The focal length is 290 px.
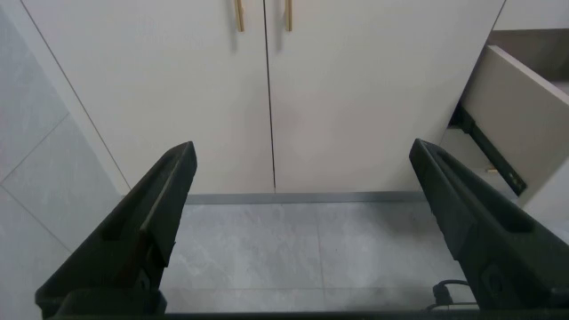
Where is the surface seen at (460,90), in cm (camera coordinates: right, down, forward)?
(36.6, -15.1, 58.8)

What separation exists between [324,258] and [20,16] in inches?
31.04

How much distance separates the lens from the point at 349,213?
86.8 cm

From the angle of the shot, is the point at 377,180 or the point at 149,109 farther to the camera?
the point at 377,180

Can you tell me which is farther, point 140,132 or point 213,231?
point 213,231

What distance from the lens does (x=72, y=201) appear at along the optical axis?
23.36 inches

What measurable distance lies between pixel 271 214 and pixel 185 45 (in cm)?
53.1

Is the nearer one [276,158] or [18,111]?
[18,111]

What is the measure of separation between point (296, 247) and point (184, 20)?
0.601 m

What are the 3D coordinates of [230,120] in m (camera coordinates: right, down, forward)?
(-0.113, -0.093, 0.624)

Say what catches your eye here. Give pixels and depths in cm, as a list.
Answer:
- white cabinet doors (263, 89): 57.6 cm
- grey floor tiles (293, 249): 79.1 cm

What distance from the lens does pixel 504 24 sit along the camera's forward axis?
1.643 feet

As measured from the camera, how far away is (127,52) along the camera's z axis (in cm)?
51.0

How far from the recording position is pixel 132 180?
738 millimetres

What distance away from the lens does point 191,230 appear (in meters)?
0.831

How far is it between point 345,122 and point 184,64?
1.146 ft

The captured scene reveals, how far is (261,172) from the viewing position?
0.743 meters

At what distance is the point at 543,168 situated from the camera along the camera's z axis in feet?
1.412
